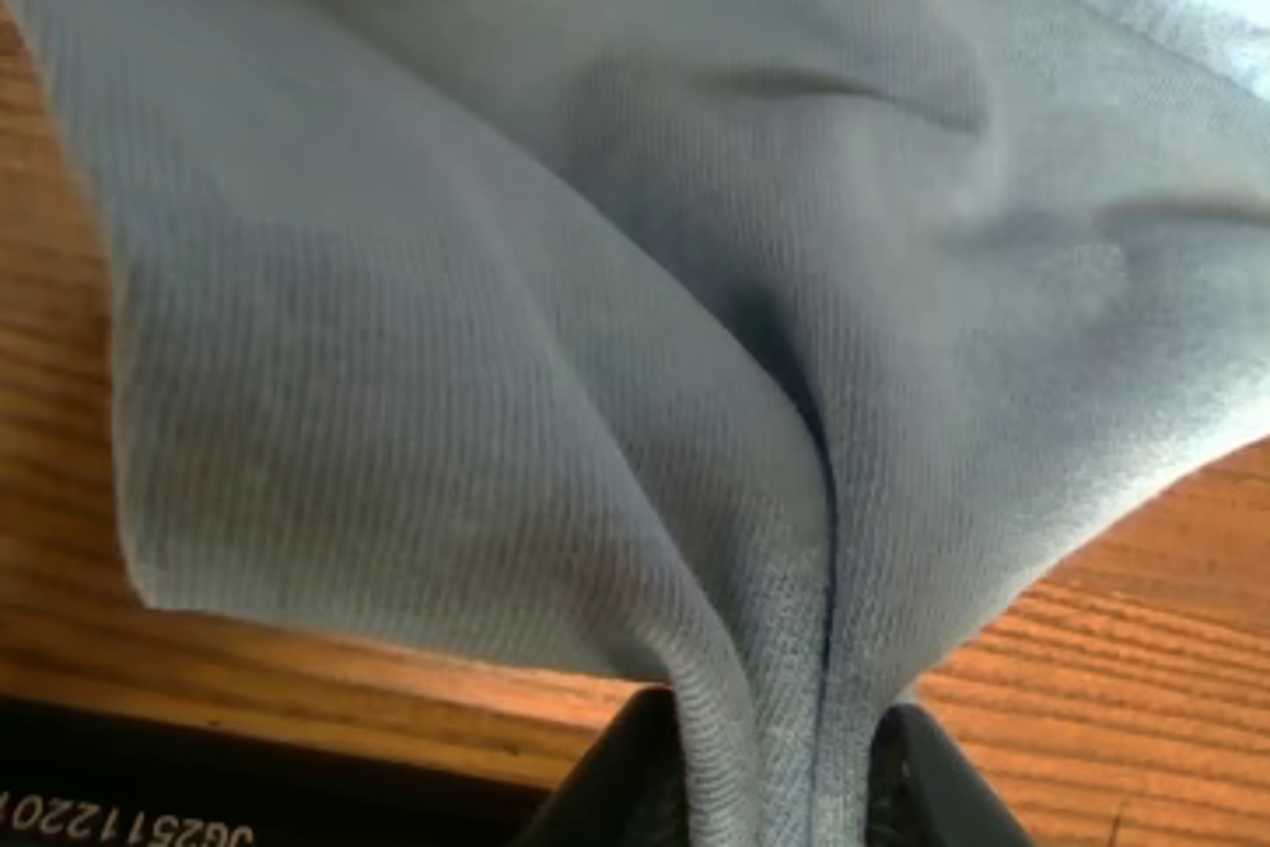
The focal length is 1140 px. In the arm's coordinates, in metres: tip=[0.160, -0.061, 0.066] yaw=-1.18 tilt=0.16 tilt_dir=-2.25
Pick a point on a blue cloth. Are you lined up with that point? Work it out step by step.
Blue cloth: pixel (802, 127)
Going straight down, the gripper lands at: (746, 351)
Gap right in the image ≈ 0.008 m
Gap up in the image ≈ 0.023 m
Image right, in the arm's axes = (cos(yaw), sin(yaw)) = (cos(-1.18), sin(-1.18)) = (0.381, -0.925)
Image up, in the arm's axes = (-sin(yaw), cos(yaw)) = (0.925, 0.381)
Move = gap right * image right + gap up * image up = 0.008 * (0.381, -0.925) + 0.023 * (0.925, 0.381) = (0.024, 0.001) m
New position = tip + move = (0.160, -0.061) + (0.024, 0.001) = (0.184, -0.060) m
Length of the move = sqrt(0.024^2 + 0.001^2) = 0.024 m
Lined up (within 0.02 m)? 0.024 >= 0.02, so no
